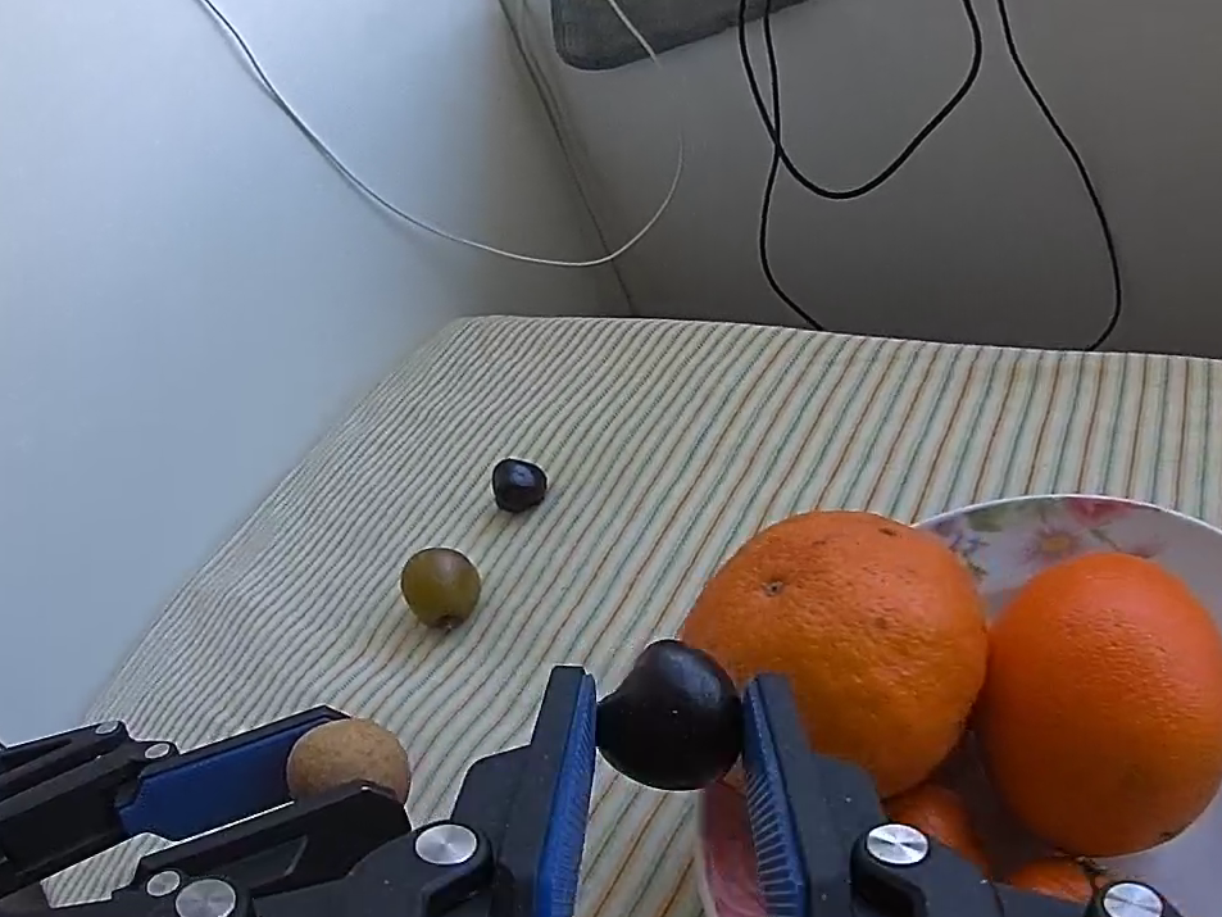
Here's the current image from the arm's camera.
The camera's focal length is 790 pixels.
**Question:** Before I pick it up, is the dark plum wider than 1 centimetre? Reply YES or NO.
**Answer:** YES.

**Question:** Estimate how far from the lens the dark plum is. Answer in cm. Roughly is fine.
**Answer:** Roughly 11 centimetres.

